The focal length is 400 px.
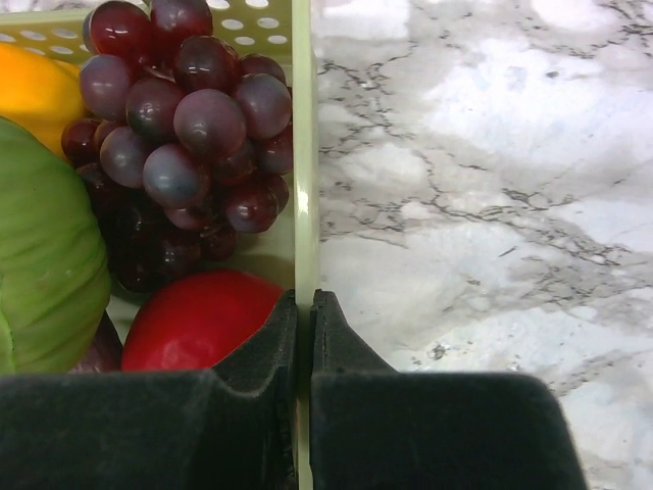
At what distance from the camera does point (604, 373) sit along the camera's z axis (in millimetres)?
213

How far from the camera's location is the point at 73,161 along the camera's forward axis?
0.157 metres

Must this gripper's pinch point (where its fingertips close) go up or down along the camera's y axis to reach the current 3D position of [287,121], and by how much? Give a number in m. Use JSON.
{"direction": "up", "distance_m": 0.064}

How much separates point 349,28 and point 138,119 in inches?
4.81

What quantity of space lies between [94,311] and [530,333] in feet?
0.670

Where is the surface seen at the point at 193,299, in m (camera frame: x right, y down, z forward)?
(-0.051, 0.019, 0.150)

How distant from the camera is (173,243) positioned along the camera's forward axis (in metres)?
0.158

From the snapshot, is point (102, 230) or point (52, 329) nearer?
point (52, 329)

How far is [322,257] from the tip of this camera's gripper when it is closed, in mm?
67

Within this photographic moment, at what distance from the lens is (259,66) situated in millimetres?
143

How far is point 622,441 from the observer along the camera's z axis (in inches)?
8.60

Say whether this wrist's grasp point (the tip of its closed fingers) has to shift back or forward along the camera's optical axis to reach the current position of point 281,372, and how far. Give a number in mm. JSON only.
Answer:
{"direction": "back", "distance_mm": 72}

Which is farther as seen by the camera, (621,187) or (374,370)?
(621,187)

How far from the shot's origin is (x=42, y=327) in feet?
0.370

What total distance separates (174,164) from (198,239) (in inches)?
1.95

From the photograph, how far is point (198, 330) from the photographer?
14.3cm

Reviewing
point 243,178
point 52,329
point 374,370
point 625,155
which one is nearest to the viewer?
point 374,370

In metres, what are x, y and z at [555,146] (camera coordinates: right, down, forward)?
(0.113, -0.051, 0.198)

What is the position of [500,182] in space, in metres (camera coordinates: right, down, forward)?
(0.087, -0.033, 0.202)

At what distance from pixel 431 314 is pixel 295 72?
0.479 feet

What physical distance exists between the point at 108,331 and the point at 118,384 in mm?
149

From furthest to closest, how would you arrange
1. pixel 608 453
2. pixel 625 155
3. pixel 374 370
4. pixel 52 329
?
pixel 608 453 → pixel 625 155 → pixel 52 329 → pixel 374 370

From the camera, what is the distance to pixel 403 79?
19.8 cm

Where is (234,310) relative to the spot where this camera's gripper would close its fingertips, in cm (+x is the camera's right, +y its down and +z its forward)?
(-3.0, 0.4, 0.0)

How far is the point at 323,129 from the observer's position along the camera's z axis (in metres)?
0.204

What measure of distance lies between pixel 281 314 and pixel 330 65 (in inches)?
5.50

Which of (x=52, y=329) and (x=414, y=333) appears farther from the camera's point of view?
(x=414, y=333)
